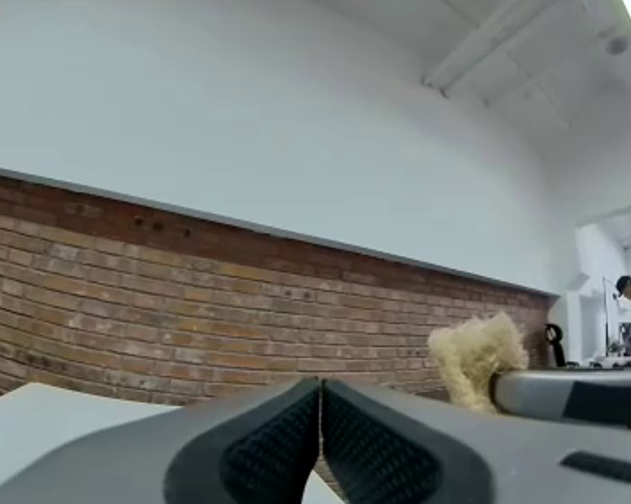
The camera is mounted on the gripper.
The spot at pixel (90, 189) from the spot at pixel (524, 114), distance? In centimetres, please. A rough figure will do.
approx. 352 centimetres
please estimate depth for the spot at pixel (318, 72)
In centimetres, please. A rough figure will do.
approx. 131 centimetres
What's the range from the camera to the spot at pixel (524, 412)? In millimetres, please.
approx. 109 millimetres
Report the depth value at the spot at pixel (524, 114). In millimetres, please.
approx. 2202 millimetres
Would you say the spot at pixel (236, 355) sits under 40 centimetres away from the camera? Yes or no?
no
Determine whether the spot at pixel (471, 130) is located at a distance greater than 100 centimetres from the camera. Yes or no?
yes
